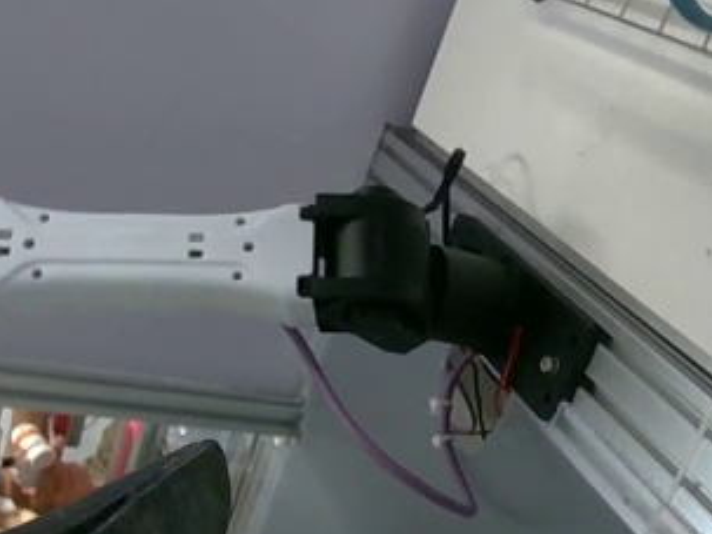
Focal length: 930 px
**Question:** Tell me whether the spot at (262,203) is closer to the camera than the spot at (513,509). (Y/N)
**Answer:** N

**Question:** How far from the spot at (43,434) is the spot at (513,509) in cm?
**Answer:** about 116.4 centimeters

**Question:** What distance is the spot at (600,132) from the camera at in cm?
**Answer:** about 58.4 centimeters

